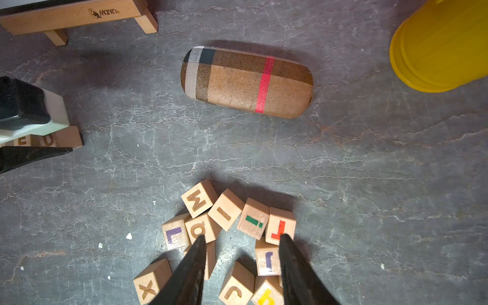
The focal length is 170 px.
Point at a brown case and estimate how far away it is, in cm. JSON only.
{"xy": [255, 83], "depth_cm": 19.2}
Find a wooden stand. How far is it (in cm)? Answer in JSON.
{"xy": [48, 20], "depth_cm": 21.7}
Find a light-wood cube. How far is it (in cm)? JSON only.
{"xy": [151, 280], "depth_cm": 20.8}
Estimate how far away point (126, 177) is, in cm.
25.2
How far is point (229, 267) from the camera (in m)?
0.23
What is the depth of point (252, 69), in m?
0.19
